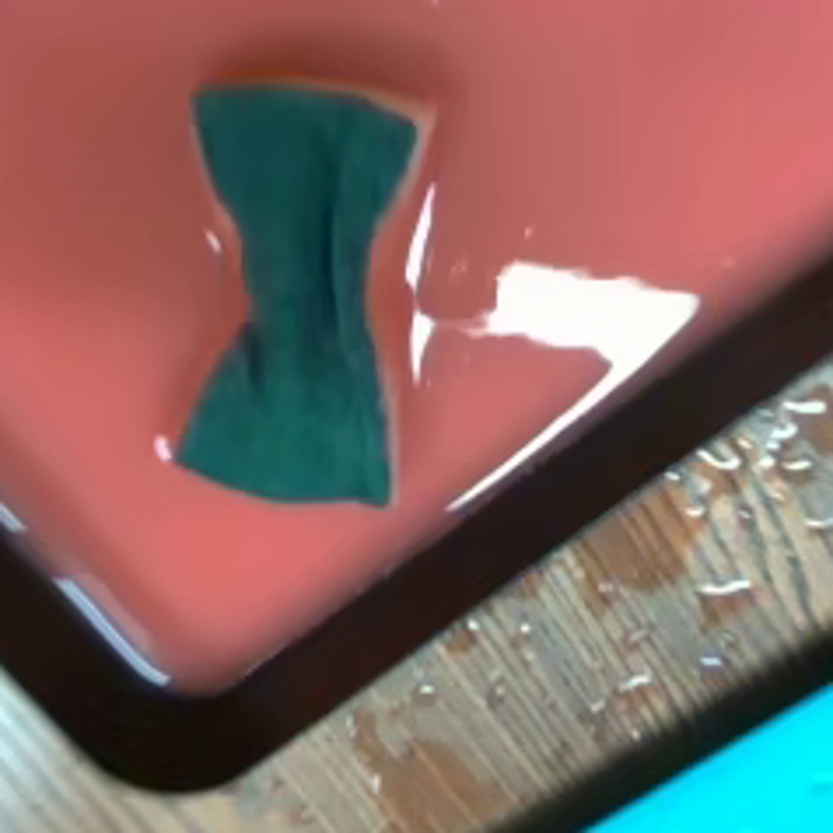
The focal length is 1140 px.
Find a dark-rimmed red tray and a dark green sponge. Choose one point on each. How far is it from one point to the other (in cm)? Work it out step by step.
Dark-rimmed red tray: pixel (694, 106), depth: about 25.6 cm
Dark green sponge: pixel (302, 288), depth: about 24.1 cm
Gap across the image: about 9.7 cm
Depth gap = 25.6 - 24.1 = 1.5 cm
Distance = sqrt(gap across the image^2 + depth gap^2) = sqrt(9.7^2 + 1.5^2) = 9.8 cm
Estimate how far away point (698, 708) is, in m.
0.307
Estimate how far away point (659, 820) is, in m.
0.313
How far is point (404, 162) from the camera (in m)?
0.234
